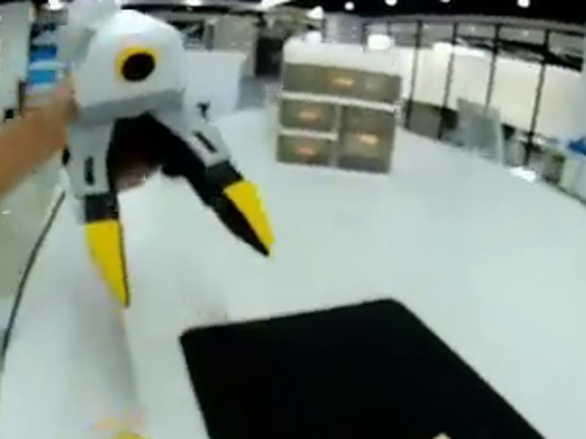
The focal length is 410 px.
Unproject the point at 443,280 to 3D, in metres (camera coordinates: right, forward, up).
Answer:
(0.162, 0.419, -0.064)

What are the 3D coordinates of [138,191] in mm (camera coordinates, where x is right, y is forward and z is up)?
(-238, 607, 47)

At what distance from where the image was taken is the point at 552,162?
13.738 feet

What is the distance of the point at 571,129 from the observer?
4256 millimetres

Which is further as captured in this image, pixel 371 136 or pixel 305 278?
pixel 371 136

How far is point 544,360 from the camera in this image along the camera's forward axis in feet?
0.970

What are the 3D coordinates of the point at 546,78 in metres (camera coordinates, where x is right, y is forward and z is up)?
(3.297, 4.446, 1.930)

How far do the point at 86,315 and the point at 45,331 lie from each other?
3.9 cm

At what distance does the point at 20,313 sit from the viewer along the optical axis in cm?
29.2

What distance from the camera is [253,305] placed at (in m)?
0.346

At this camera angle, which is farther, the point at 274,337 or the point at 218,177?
the point at 274,337

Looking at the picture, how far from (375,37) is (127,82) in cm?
703.1

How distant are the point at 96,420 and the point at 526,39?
6004 millimetres

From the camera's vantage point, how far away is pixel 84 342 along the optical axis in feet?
0.898

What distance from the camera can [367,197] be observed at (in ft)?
2.176

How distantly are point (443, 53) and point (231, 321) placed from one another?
6.252 meters

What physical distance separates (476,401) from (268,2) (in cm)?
660.7

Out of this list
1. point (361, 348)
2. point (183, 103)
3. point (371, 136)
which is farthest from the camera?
point (371, 136)

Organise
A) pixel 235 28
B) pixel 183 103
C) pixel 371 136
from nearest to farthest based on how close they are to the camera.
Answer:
pixel 183 103, pixel 371 136, pixel 235 28

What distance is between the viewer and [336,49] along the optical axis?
2.496 ft

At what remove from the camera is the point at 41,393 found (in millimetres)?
218

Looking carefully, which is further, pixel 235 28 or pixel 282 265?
pixel 235 28

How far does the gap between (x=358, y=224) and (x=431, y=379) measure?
0.296 meters
